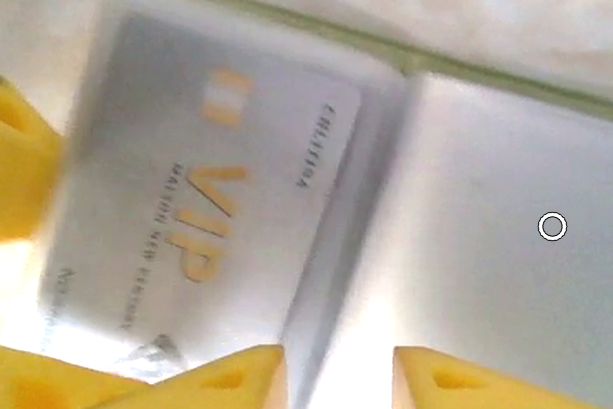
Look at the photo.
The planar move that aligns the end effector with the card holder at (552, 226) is 4.2 cm right and 0.0 cm up.
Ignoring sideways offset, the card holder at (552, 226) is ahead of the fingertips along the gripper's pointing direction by 3.8 cm.
